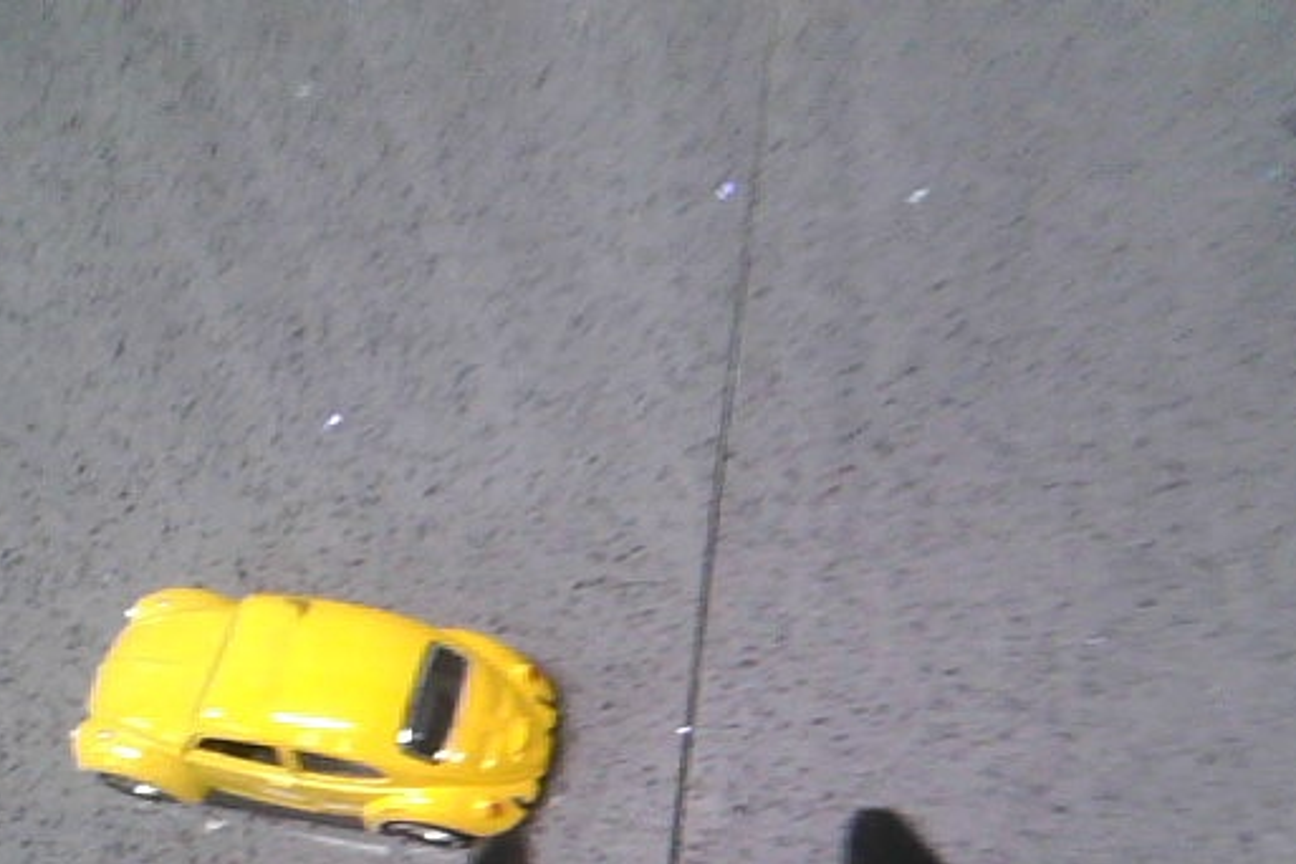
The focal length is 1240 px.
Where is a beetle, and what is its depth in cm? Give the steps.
Pixel: (322, 716)
Opposite edges: (94, 675), (558, 750)
Size in pixels = √((558 - 94)² + (750 - 675)²) = 470 px
Physical size ≈ 10.6 cm
Depth = focal length × physical size / size in pixels = 1240 × 10.6 / 470 = 28.0 cm
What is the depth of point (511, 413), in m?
0.347
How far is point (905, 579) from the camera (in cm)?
31.4
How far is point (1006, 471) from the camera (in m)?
0.330
